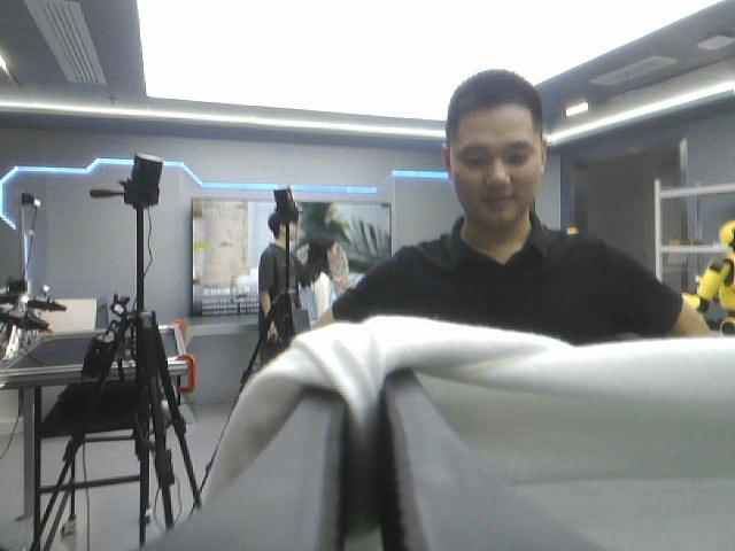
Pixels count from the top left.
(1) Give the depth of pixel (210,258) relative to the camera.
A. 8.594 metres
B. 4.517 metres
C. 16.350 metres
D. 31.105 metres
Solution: B. 4.517 metres
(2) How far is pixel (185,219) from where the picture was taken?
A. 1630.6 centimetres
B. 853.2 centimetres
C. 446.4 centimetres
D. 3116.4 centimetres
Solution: C. 446.4 centimetres
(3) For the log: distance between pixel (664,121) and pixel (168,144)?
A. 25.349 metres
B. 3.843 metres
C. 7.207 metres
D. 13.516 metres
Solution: B. 3.843 metres
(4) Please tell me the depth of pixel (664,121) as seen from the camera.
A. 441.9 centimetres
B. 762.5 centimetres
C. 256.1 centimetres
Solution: A. 441.9 centimetres
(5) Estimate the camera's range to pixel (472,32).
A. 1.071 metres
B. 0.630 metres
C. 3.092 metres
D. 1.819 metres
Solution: C. 3.092 metres
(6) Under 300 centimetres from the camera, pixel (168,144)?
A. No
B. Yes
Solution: A. No
